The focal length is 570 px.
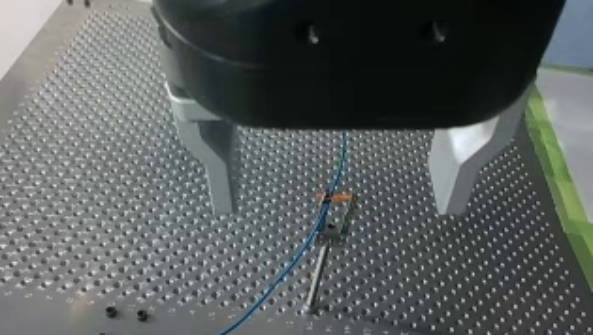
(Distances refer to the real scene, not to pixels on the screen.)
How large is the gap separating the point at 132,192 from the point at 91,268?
0.12m

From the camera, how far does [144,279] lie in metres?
0.60

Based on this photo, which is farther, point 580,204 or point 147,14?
point 147,14

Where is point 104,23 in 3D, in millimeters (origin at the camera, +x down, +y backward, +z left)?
(-247, -987, 330)

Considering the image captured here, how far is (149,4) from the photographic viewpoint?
1.06m

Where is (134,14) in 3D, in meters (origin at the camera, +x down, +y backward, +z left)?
(-0.274, -1.026, 0.289)

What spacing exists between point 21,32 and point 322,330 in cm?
142.1

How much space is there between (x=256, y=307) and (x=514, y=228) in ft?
1.18

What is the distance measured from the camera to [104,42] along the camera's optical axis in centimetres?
94.1

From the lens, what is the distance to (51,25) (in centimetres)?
95.5

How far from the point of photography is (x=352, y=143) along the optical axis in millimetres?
825

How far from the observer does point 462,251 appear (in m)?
0.69

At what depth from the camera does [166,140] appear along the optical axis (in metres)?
0.77

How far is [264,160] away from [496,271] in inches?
12.71

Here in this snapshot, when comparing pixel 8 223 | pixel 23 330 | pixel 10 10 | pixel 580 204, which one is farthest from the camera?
pixel 10 10

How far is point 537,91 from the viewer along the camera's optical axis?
1.02 meters

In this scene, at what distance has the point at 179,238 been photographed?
64.7 cm

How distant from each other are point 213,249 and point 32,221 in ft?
0.66

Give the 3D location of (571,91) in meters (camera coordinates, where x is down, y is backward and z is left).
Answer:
(-0.138, -1.043, -0.497)

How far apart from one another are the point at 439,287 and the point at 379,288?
0.233 ft

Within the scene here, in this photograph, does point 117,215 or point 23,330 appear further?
point 117,215

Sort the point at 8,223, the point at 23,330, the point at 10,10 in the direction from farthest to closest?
the point at 10,10 → the point at 8,223 → the point at 23,330

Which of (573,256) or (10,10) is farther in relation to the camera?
(10,10)
